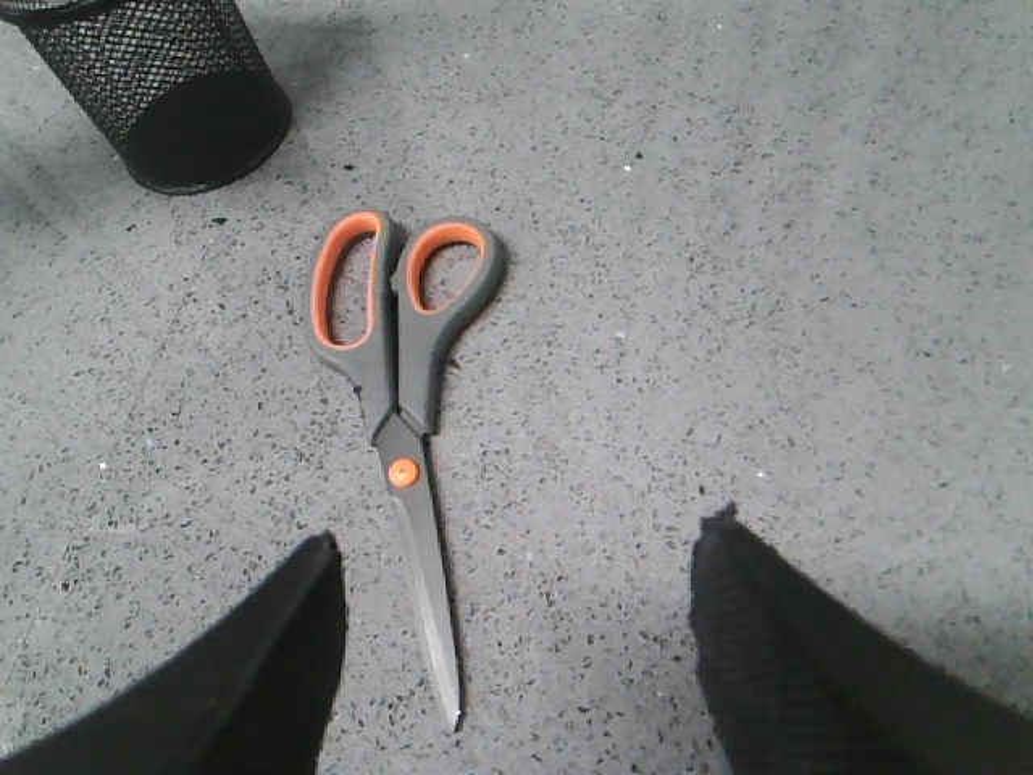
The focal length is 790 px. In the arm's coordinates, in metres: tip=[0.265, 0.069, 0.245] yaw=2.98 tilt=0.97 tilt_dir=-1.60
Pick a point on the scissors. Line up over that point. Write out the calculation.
Scissors: pixel (393, 364)
Where the gripper would land: (615, 734)
Offset right in the image ≈ -0.067 m
Offset up in the image ≈ 0.126 m
Image right, in the arm's axes = (cos(yaw), sin(yaw)) = (cos(2.98), sin(2.98)) = (-0.987, 0.161)
Image up, in the arm's axes = (-sin(yaw), cos(yaw)) = (-0.161, -0.987)
Move = offset right * image right + offset up * image up = -0.067 * (-0.987, 0.161) + 0.126 * (-0.161, -0.987) = (0.046, -0.135) m
New position = tip + move = (0.265, 0.069) + (0.046, -0.135) = (0.311, -0.066) m
Length of the move = sqrt(0.046^2 + (-0.135)^2) = 0.143 m
Lined up before moving (within 0.02 m)? 0.143 >= 0.02, so no
